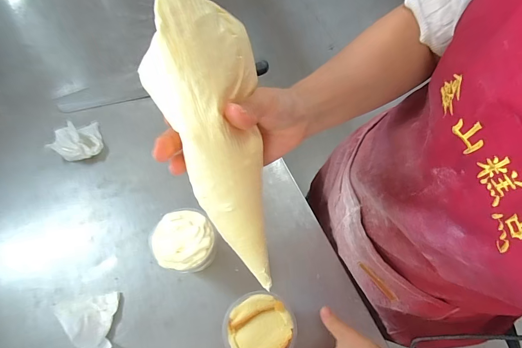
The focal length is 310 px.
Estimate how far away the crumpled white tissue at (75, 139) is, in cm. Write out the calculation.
Edges: (46, 145), (105, 145)
Actual size ≈ 10.6 cm
Size in the image = 105 - 46 = 59 px
Distance from the camera = focal length · actual size / size in the image = 310 · 10.6 / 59 = 55.7 cm
